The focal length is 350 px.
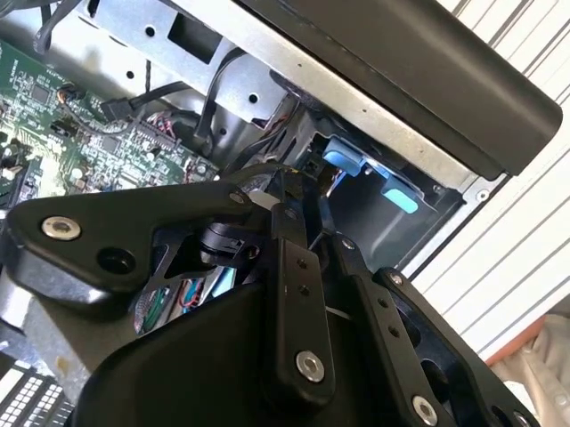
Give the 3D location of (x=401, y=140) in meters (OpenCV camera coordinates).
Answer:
(0.044, -0.027, 0.132)

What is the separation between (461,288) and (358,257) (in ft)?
1.018

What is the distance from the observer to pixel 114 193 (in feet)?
0.274

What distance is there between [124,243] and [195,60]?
5.61 inches

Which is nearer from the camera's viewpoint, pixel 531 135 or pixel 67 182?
pixel 531 135

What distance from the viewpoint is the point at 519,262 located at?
0.359 meters

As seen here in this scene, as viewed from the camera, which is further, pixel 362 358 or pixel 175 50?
pixel 175 50

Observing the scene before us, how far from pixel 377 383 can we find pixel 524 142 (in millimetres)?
110

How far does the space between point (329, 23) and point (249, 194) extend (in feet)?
0.202

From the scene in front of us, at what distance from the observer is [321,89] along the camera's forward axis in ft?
0.406

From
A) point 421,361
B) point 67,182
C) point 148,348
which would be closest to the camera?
point 148,348

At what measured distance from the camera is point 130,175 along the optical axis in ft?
0.963

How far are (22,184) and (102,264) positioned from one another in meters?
0.295

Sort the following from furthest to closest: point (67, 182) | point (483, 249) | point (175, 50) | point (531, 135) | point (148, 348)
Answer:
point (483, 249)
point (67, 182)
point (175, 50)
point (531, 135)
point (148, 348)

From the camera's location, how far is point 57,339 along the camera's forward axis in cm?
6.1

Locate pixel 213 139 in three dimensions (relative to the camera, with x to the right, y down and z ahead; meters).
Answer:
(-0.057, -0.060, 0.285)

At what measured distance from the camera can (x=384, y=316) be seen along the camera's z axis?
87mm

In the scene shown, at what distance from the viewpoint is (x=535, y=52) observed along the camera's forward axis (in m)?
0.275

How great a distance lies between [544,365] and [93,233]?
2.498ft

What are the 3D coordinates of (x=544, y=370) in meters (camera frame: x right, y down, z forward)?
(0.439, 0.266, 0.588)

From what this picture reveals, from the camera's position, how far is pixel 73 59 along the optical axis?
26.6 centimetres

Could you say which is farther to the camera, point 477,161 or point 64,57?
point 64,57

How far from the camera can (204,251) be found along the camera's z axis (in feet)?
0.341
